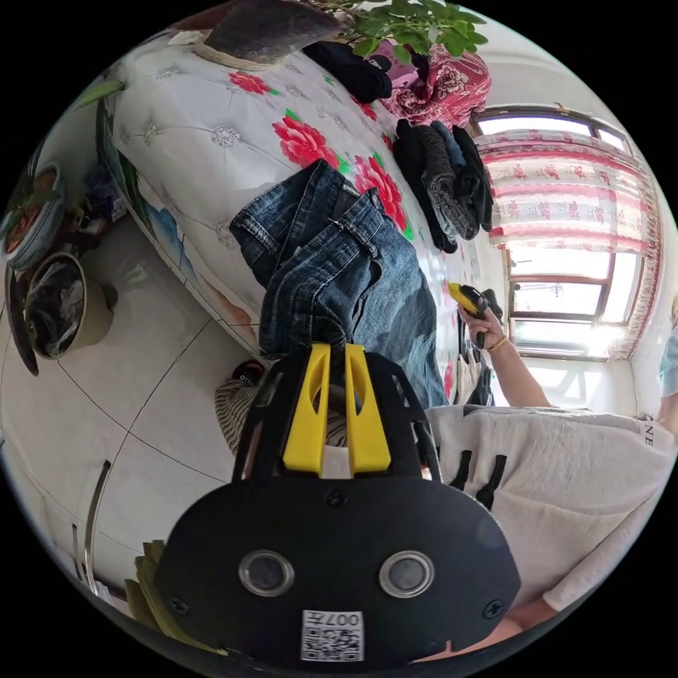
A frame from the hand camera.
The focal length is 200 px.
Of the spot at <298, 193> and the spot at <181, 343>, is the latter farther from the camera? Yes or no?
Yes.

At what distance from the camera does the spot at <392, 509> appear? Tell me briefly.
0.043 m, roughly.

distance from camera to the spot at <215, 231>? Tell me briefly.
Looks like 0.178 m.

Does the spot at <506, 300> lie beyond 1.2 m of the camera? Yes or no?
Yes.

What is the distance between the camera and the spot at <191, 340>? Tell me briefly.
0.754 m from the camera.

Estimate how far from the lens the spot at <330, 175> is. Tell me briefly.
About 0.193 m from the camera.

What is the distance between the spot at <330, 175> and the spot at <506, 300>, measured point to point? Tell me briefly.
Around 2.771 m.

